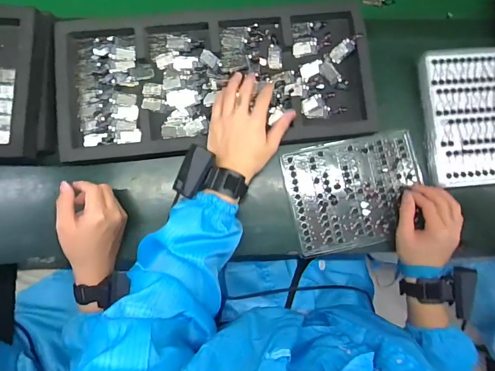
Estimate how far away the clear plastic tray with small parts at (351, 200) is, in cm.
54.0
